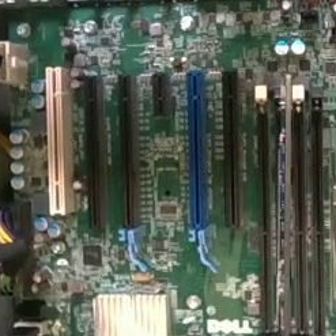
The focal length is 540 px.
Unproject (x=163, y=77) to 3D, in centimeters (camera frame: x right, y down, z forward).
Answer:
(-0.2, -5.2, 31.1)

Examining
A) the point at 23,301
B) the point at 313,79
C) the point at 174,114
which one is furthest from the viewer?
the point at 23,301

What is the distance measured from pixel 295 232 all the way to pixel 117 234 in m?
0.107

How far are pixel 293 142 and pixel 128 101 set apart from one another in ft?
0.322

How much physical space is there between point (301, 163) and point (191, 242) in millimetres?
81

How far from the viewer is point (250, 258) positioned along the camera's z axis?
12.40 inches

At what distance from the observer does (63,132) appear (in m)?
0.321

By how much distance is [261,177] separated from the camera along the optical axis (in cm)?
30.7

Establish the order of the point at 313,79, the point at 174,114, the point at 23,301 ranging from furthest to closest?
1. the point at 23,301
2. the point at 174,114
3. the point at 313,79

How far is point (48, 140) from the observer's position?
12.69 inches

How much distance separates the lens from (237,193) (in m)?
0.308

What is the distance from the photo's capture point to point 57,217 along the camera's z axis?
340 millimetres

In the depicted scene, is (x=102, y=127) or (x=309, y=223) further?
(x=102, y=127)

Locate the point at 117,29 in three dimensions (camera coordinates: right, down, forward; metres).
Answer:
(-0.029, -0.083, 0.324)

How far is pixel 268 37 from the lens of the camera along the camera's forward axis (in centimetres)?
30.4

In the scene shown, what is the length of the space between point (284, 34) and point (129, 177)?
12.2 centimetres

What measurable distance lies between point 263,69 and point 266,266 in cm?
11.5

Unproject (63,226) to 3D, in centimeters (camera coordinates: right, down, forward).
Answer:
(-6.2, 3.5, 33.9)

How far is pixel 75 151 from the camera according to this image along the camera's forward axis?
1.093 feet

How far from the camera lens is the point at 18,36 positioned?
0.337 meters

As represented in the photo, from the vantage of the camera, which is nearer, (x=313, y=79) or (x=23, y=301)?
(x=313, y=79)

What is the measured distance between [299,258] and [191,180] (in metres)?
0.078
